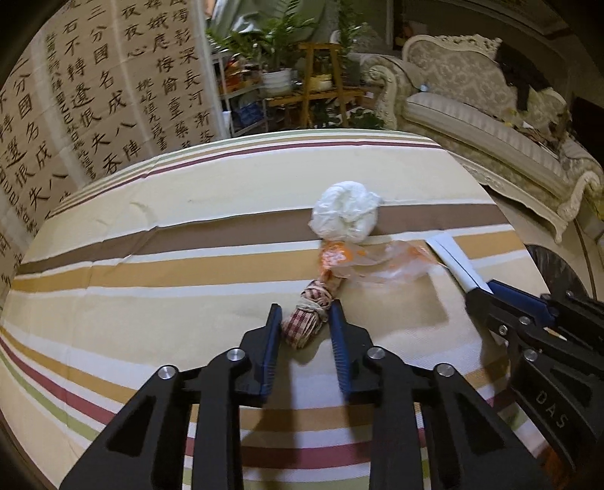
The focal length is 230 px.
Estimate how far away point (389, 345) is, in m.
0.11
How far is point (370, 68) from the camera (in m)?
1.08
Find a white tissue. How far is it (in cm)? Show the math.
Pixel: (344, 215)
Opposite edges: (316, 203), (376, 220)
Apparent span = sqrt((376 - 316)^2 + (220 - 203)^2) = 62 px
Real span: about 3.8 cm
Distance from the camera = focal length * real span / apparent span = 230 * 3.8 / 62 = 14.1 cm
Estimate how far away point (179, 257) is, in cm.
15.4
